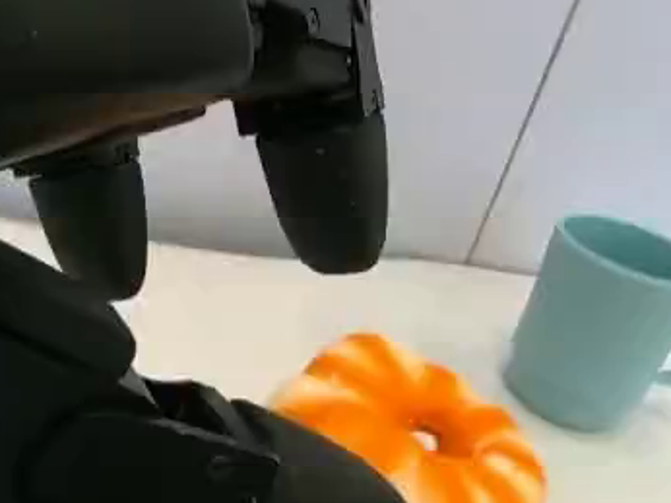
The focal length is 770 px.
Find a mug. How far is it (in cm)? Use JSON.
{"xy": [617, 290], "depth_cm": 37.2}
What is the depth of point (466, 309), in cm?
51.7
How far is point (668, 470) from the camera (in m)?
0.408
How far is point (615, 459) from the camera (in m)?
0.407
